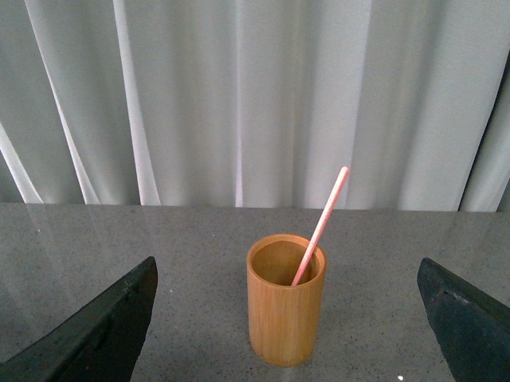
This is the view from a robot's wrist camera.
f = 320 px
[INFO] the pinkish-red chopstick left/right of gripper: right
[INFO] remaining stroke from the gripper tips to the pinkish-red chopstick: 20.2cm
